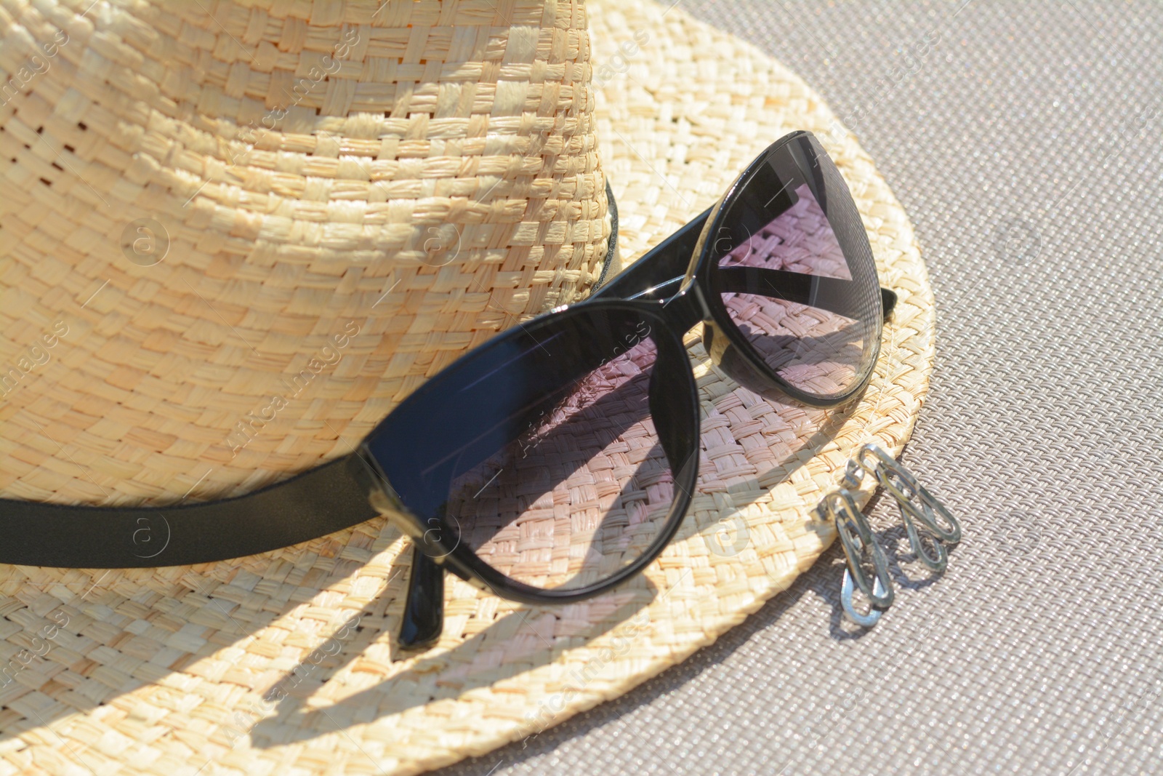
Q: How much distance separates the camera from the sunglasses @ (x=625, y=392) in centimeters?
A: 31.6 cm
Q: Need depth of the black sunglasses frame @ (x=672, y=313) from the camera. Measure in centimeters.
A: 31.7 cm
Q: What's the distance from my viewpoint to the sunglasses lens @ (x=569, y=459) in centimeters?
A: 31.3 cm
Q: Which sits closer to the camera, the point at (x=33, y=486) or the point at (x=1151, y=412), in this frame?
A: the point at (x=33, y=486)
Q: From this vantage point, how far off is the point at (x=272, y=171) in centimeters?
A: 28.1 cm
Q: how far apart the sunglasses lens @ (x=569, y=459) and the sunglasses @ (x=625, y=392)
Measure in centimeters.
A: 1.9 cm
